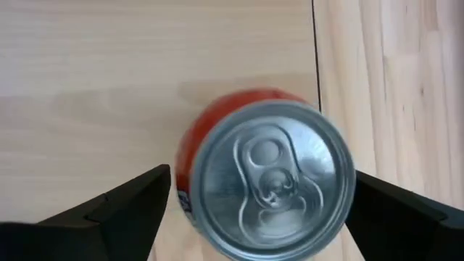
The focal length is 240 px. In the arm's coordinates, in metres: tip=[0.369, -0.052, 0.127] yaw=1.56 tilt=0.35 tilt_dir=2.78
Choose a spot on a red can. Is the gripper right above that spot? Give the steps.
Red can: at (265, 172)
Going straight down, the gripper lands at: (253, 172)
Error right in the picture ≈ -0.002 m
Error up in the picture ≈ 0.005 m
Picture right, in the arm's axes = (cos(yaw), sin(yaw)) = (cos(1.56), sin(1.56)) = (0.011, 1.000)
Picture up, in the arm's axes = (-sin(yaw), cos(yaw)) = (-1.000, 0.011)
Move = error right * picture right + error up * picture up = -0.002 * (0.011, 1.000) + 0.005 * (-1.000, 0.011) = (-0.005, -0.002) m
Goal = tip + move = (0.369, -0.052) + (-0.005, -0.002) = (0.364, -0.054) m
Distance to move = sqrt((-0.005)^2 + (-0.002)^2) = 0.005 m
Lined up (within 0.02 m)? 0.005 < 0.02, so yes
